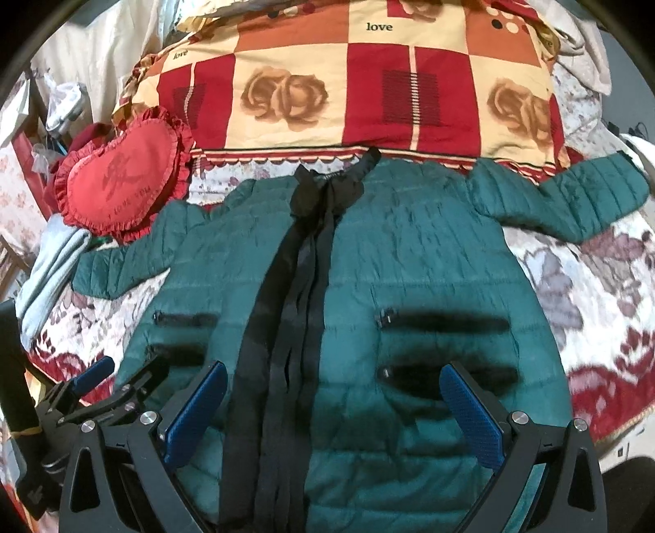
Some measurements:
Measure the straight-line distance from pixel [446, 105] to pixel [254, 185]. Report lengths in m.
Answer:
0.426 m
i need the depth for pixel [431, 484]
Report lengths in m.
Answer:
0.121 m
Estimate depth: pixel [464, 229]. Report lengths in m.
Answer:
0.248 m
Does pixel [449, 182] lie farther from the camera than pixel [212, 427]? Write 1 for yes and 0 for no.
Answer:
1
Depth-wise, pixel [484, 276] or pixel [254, 185]: which comes first?
Answer:
pixel [484, 276]
Using depth, how far is pixel [484, 276] from pixel [449, 182]? Report lengths in m.
Answer:
0.184 m
